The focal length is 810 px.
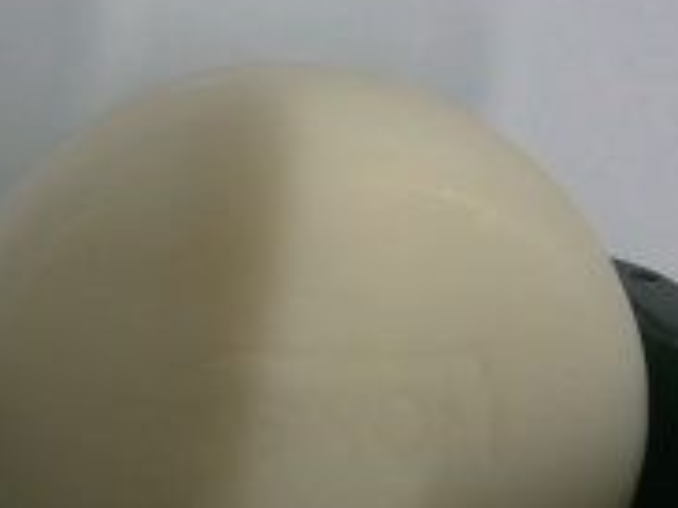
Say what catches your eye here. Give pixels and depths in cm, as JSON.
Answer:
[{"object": "cream-coloured ball", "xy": [287, 394], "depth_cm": 6.9}]

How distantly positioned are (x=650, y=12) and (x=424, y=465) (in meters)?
0.09

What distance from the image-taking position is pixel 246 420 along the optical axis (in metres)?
0.07

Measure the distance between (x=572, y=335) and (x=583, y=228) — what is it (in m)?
0.01

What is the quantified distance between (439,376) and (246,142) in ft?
0.09

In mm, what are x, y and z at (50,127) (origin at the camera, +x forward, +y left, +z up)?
(126, 47, 21)

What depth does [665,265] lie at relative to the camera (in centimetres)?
14.7

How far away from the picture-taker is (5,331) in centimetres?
6.9

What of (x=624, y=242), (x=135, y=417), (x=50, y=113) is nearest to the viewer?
(x=135, y=417)

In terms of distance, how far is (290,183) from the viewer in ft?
0.23

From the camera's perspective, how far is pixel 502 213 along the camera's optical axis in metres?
0.08

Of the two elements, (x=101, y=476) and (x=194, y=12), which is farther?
(x=194, y=12)

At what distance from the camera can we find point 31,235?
69mm

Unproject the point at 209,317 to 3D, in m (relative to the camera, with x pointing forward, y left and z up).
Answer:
(0.068, 0.011, -0.005)

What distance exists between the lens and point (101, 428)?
0.224 feet

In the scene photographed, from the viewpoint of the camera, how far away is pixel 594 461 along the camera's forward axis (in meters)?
0.08

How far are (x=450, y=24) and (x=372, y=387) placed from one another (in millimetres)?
79

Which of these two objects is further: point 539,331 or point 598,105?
point 598,105
